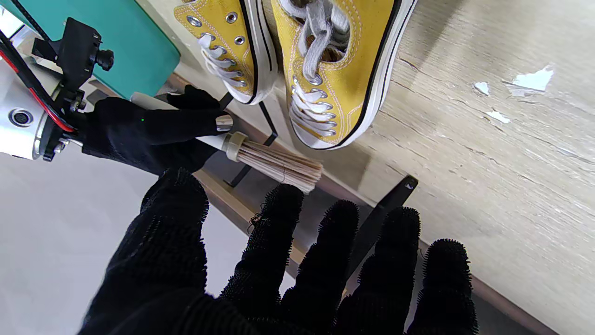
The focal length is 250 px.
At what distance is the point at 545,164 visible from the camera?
160 millimetres

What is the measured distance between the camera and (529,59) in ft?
0.39

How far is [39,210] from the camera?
64.6 centimetres

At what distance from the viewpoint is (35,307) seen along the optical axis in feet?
1.85

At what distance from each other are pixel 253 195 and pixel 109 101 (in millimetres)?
422

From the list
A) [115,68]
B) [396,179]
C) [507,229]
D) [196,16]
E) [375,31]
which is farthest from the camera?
[115,68]

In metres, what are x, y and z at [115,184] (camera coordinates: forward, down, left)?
(0.657, 0.017, 0.454)

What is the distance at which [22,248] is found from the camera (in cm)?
61.6

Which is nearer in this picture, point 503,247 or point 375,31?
point 375,31

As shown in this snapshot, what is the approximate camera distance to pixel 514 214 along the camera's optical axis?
0.23 m

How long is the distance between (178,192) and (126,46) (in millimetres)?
508

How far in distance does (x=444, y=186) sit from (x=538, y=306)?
0.28 meters

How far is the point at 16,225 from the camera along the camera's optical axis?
0.64 meters

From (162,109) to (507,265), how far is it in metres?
0.43

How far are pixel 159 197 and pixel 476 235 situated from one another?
1.195 feet

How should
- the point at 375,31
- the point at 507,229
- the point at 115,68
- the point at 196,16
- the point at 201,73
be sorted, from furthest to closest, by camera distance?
the point at 201,73
the point at 115,68
the point at 507,229
the point at 196,16
the point at 375,31

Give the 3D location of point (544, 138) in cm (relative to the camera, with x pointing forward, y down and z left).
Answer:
(14.6, -2.3, -14.8)

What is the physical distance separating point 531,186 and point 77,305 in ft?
2.62

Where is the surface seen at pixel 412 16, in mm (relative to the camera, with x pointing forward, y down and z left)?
(139, -88, -67)

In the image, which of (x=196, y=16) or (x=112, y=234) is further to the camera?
(x=112, y=234)

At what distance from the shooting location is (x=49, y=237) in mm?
620

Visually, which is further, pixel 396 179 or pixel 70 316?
pixel 70 316

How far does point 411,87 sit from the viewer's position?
184 millimetres
